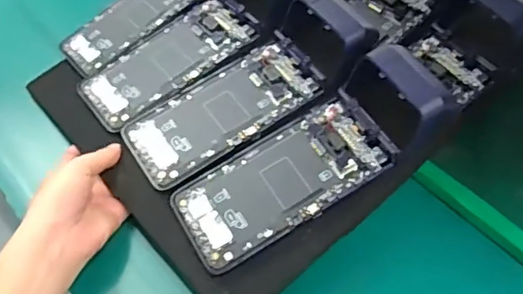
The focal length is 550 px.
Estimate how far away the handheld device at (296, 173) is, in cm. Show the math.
Edge pixels: (192, 247), (432, 74)
Physical size ≈ 23.0 cm
Size in pixels = √((432 − 192)² + (247 − 74)²) = 296 px
Distance from the camera = focal length × physical size / size in pixels = 550 × 23.0 / 296 = 42.7 cm
